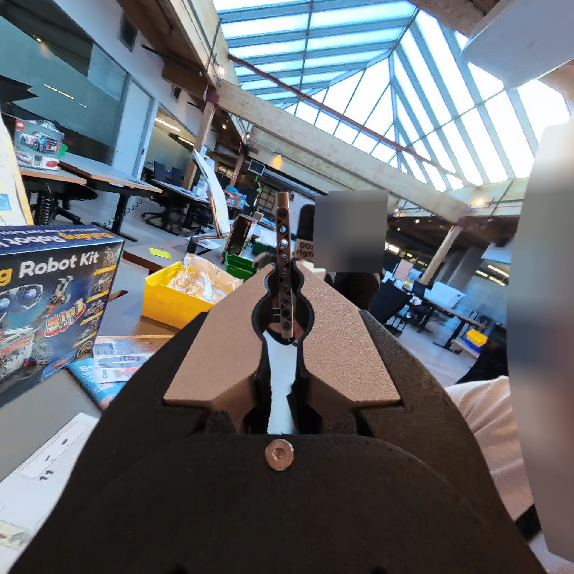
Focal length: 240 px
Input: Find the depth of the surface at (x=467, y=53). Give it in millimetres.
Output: About 1725 mm
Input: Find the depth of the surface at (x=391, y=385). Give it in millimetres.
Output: About 68 mm
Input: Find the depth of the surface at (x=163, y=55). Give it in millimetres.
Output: About 4894 mm
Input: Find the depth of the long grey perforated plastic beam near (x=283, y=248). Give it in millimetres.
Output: About 129 mm
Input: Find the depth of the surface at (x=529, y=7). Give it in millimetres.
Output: About 1343 mm
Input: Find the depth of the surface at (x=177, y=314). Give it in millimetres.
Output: About 600 mm
